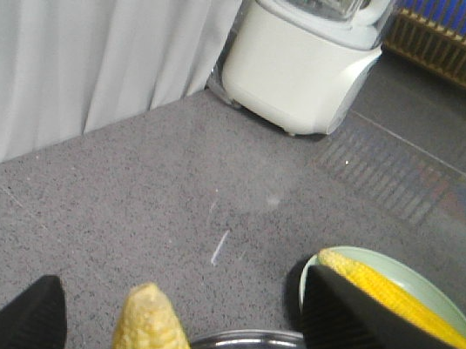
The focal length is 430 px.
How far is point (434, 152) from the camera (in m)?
0.808
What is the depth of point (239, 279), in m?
0.430
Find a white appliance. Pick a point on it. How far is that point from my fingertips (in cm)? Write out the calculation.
Where the fingertips would meet: at (183, 296), depth ≈ 12.0 cm
White appliance: at (301, 57), depth ≈ 60.1 cm
Forward = object depth - fingertip depth = 60.1 - 12.0 = 48.1 cm
Right of the fingertips ≈ 16.6 cm
Down from the fingertips ≈ -21.6 cm
Straight-line distance = √(forward² + right² + down²) = √(48.1² + 16.6² + (-21.6)²) = 55.3 cm
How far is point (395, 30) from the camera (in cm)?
111.7
